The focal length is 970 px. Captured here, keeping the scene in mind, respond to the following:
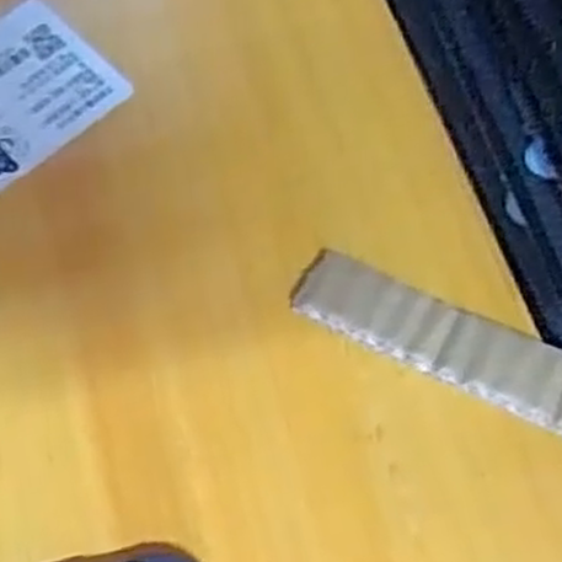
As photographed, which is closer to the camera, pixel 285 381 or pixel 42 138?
pixel 285 381

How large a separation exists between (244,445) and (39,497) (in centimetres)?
5.3

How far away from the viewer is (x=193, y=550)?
0.749ft

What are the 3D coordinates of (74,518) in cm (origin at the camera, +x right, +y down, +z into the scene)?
(-5.0, 5.8, 22.9)

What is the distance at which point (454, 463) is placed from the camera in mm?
243

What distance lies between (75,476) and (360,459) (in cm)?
7.1

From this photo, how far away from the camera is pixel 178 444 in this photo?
0.240 meters

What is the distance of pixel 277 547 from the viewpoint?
0.231 m

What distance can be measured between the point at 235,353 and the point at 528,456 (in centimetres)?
7.7

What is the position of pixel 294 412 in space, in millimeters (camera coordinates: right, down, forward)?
(3, 34, 247)

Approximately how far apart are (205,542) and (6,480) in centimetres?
5.2

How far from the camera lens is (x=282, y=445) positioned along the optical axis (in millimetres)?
243

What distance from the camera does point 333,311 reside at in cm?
25.5

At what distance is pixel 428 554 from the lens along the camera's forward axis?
232mm

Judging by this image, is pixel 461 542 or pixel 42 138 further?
pixel 42 138

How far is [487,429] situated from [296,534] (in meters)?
0.055

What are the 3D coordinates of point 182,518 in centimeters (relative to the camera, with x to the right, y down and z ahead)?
(-2.4, 5.8, 23.2)

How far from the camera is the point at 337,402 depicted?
24.9 cm

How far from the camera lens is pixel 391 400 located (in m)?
0.250

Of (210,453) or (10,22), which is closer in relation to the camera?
(210,453)

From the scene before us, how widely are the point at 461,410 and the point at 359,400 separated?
2.5cm
